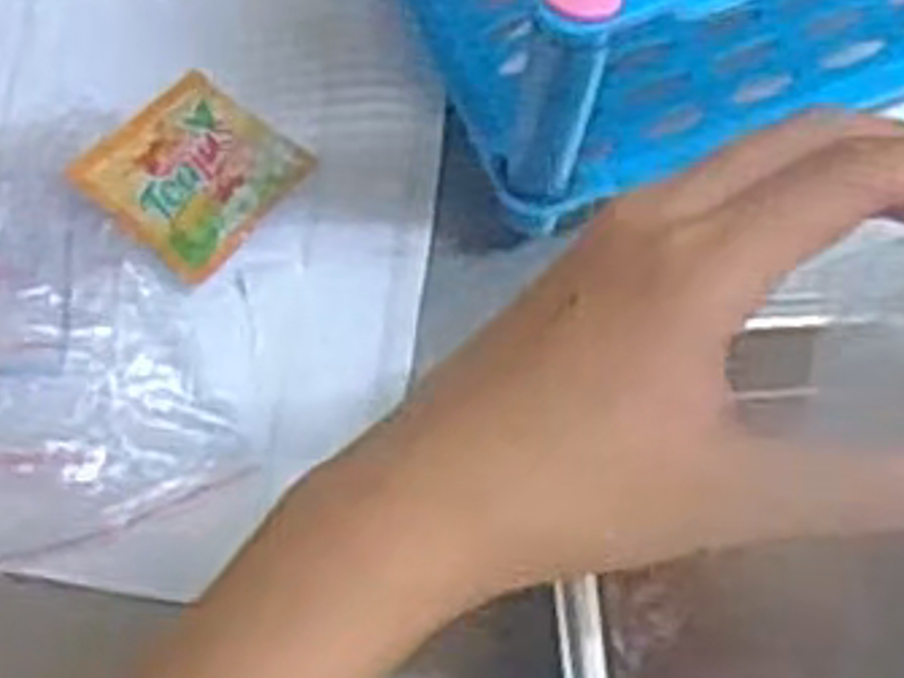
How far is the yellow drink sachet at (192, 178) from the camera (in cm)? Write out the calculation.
Edge pixels: (246, 107), (127, 234)
Real size ≈ 6.9 cm
Size in pixels = √((246 - 127)² + (234 - 107)²) = 174 px
Focal length ≈ 1640 px
Distance from the camera = focal length × real size / size in pixels = 1640 × 6.9 / 174 = 65.0 cm
